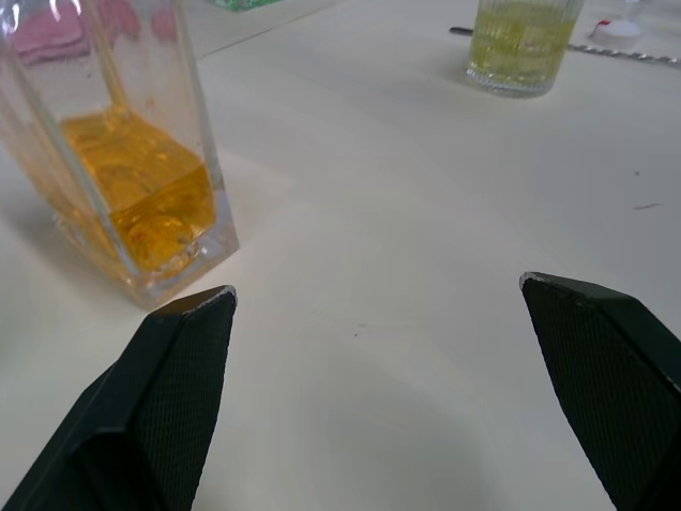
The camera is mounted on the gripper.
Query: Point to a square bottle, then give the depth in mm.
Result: (125, 190), 164 millimetres
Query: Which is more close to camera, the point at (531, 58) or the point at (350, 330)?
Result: the point at (350, 330)
